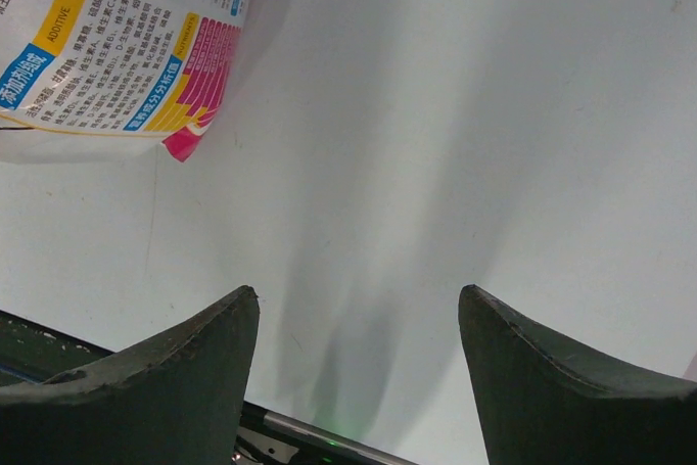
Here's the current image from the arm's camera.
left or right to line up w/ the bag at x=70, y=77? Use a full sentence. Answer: Relative to my fingers, the bag at x=70, y=77 is on my left.
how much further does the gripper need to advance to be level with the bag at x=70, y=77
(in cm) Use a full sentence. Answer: For the fingertips to be even with the bag at x=70, y=77, the arm must advance 8.4 centimeters.
